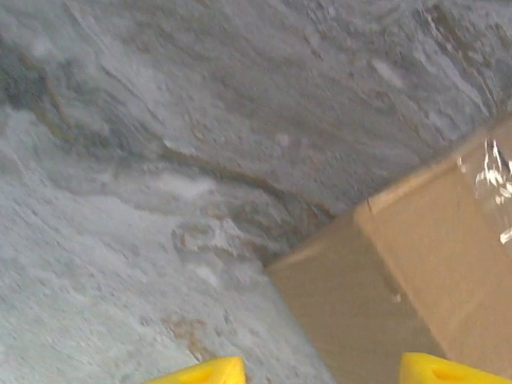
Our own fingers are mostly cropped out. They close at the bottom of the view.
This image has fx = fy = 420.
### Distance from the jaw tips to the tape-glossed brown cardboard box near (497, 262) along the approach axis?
Approx. 6.4 centimeters.

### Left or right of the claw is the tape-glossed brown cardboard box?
It's right for the tape-glossed brown cardboard box.

